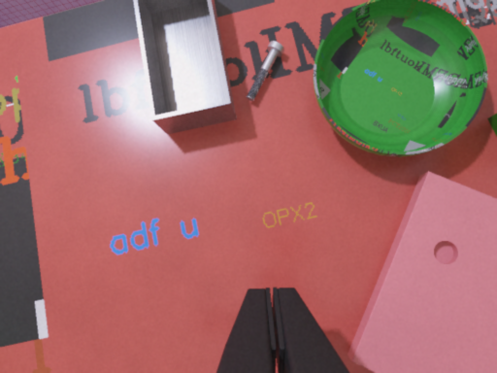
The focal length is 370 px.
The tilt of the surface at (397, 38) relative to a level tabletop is 29 deg.
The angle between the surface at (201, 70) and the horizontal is 0 deg.
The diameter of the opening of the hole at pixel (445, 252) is 11 millimetres.
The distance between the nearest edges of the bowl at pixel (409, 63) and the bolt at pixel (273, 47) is 23 millimetres.
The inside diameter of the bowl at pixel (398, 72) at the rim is 80 millimetres.
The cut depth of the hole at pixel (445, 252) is 5 millimetres.
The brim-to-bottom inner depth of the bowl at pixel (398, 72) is 20 millimetres.
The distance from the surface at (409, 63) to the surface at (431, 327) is 137 millimetres.
